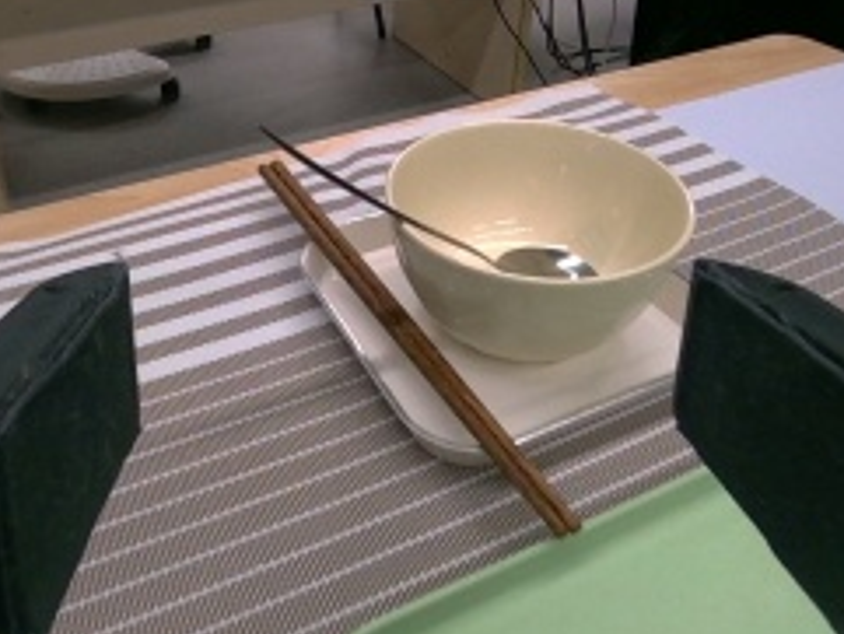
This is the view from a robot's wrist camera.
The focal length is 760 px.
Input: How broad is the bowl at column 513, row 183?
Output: The bowl at column 513, row 183: about 10.9 cm.
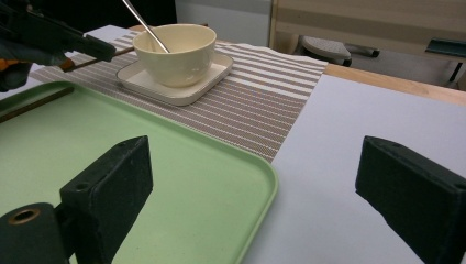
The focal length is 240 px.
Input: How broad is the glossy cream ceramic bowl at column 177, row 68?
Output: The glossy cream ceramic bowl at column 177, row 68: about 10.1 cm.
